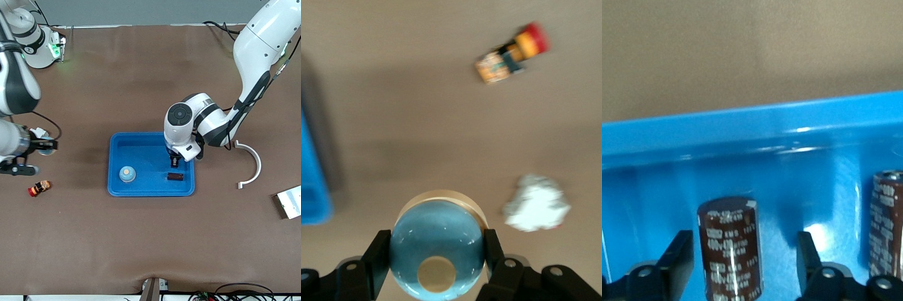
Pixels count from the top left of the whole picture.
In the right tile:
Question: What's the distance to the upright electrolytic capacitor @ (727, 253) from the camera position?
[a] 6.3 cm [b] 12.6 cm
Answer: b

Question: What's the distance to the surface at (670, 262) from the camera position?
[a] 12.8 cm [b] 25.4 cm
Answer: a

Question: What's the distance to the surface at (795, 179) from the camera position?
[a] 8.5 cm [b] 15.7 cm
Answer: b

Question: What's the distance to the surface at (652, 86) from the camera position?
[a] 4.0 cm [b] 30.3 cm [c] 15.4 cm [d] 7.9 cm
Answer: c

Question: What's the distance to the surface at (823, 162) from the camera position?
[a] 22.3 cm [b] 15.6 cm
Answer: b

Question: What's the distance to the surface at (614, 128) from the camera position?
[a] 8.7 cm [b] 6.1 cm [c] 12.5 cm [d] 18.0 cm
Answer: c

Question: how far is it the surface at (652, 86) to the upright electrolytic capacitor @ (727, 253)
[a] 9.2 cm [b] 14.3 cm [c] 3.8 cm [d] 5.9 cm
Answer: a

